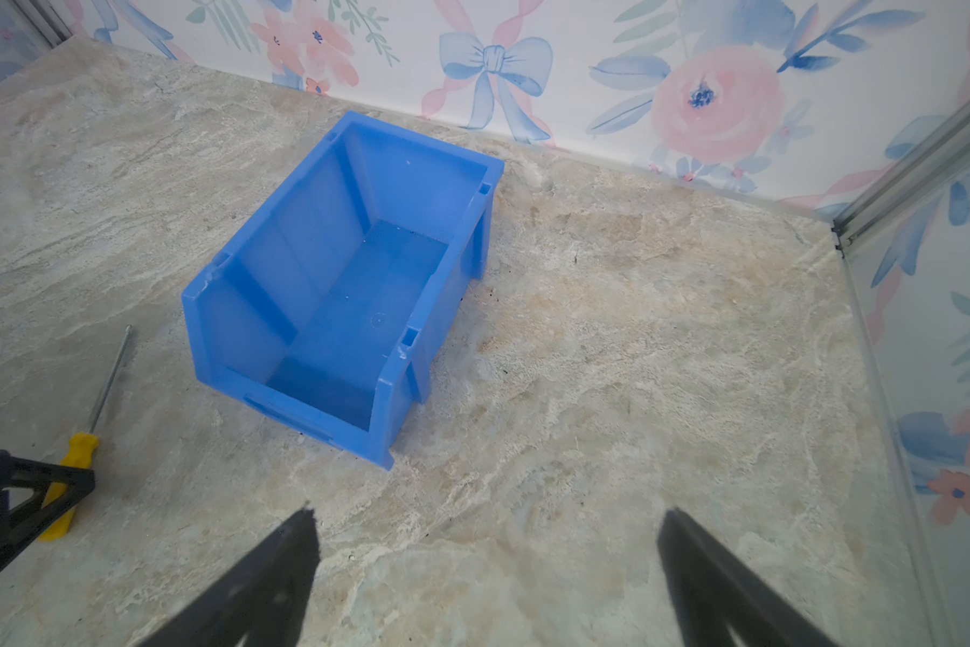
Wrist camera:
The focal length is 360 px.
Q1. How far are the tips of the gripper jaws from the screwdriver seen at (76, 448)? Measure in mm. Reply in plain English.
A1. That's about 382 millimeters.

Q2. How far does the bin seen at (347, 280) sit from the gripper fingertips? Measure in mm. Reply in plain English.
A2. The fingertips are 335 millimeters from the bin seen at (347, 280).

